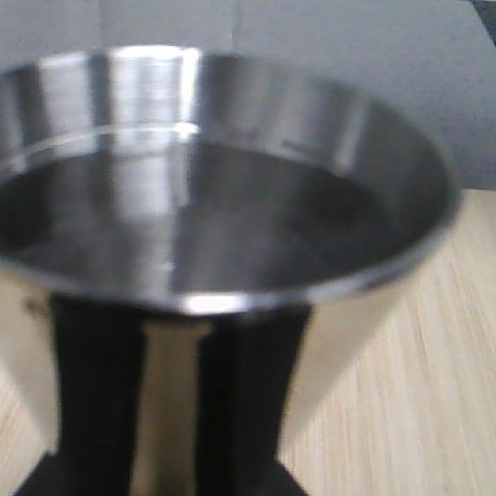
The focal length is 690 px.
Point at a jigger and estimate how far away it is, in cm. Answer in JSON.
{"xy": [175, 228], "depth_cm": 9.8}
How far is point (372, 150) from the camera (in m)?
0.087
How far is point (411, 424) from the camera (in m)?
0.198
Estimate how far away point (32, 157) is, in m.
0.092
